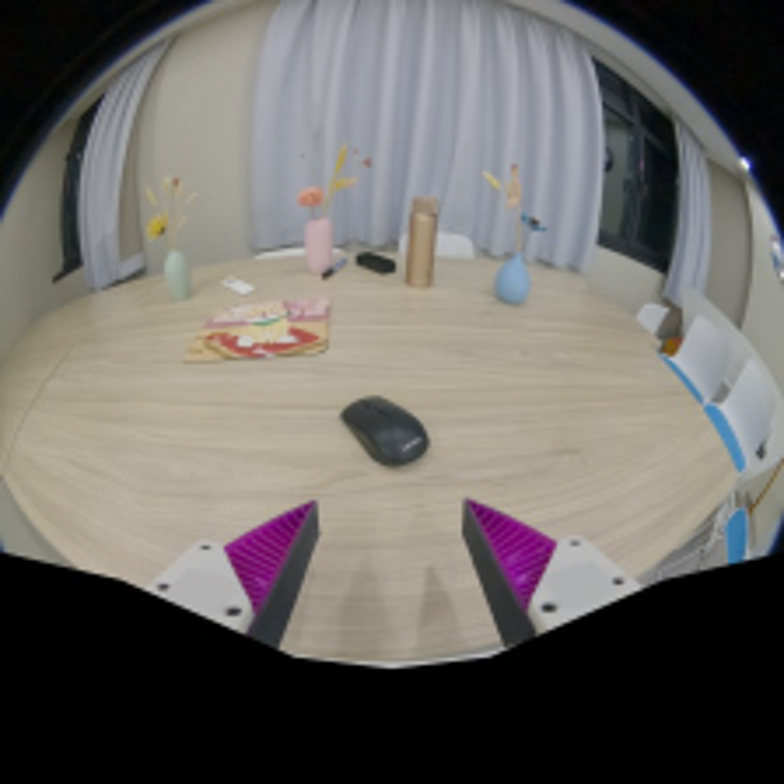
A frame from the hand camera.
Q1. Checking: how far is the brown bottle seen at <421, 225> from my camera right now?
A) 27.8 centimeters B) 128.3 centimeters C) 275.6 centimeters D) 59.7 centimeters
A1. D

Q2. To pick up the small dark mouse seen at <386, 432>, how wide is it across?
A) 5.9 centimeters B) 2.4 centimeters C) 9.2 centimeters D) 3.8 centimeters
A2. A

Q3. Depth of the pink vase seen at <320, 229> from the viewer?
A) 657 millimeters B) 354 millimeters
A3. A

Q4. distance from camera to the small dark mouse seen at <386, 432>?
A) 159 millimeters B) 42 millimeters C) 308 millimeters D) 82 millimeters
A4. C

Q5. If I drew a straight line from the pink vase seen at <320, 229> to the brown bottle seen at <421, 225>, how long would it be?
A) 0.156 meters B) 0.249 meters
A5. B

